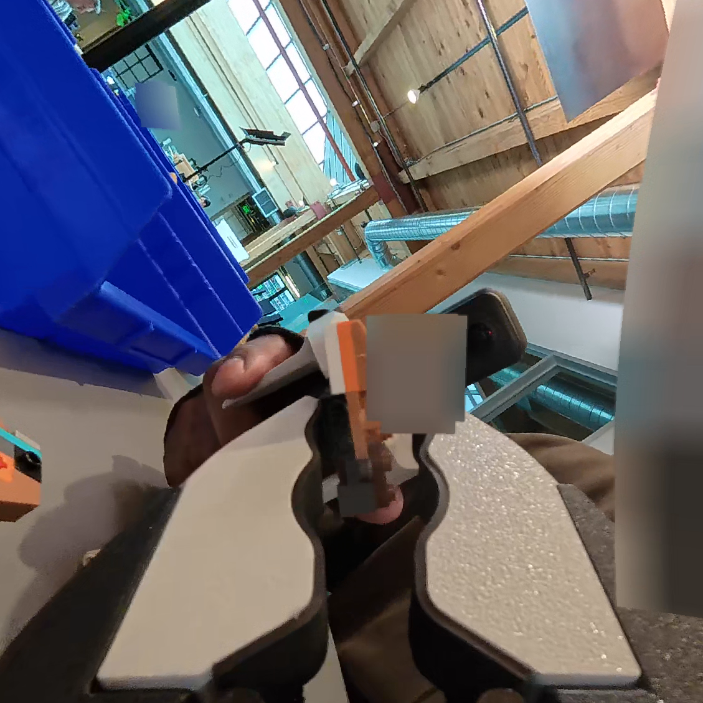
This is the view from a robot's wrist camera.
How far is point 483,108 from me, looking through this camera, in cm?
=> I'd estimate 480.0 centimetres.
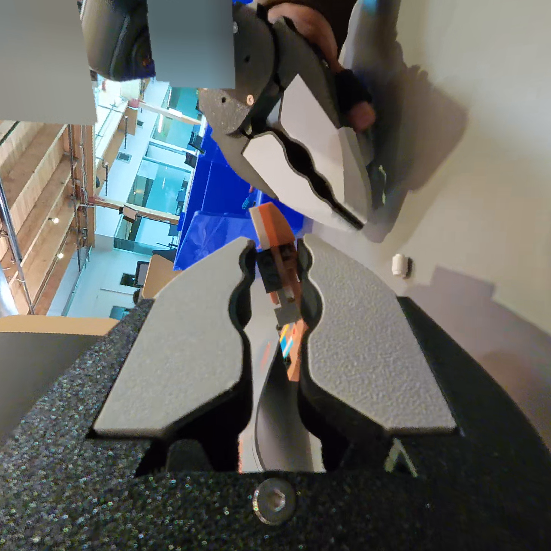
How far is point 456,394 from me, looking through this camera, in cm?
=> I'd estimate 7.0 centimetres.
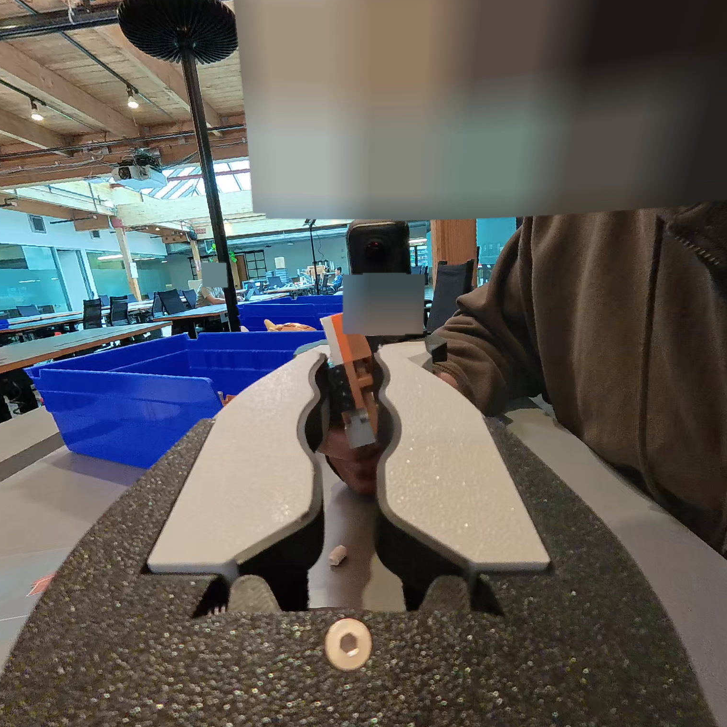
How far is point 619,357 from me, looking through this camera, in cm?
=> I'd estimate 27.8 centimetres.
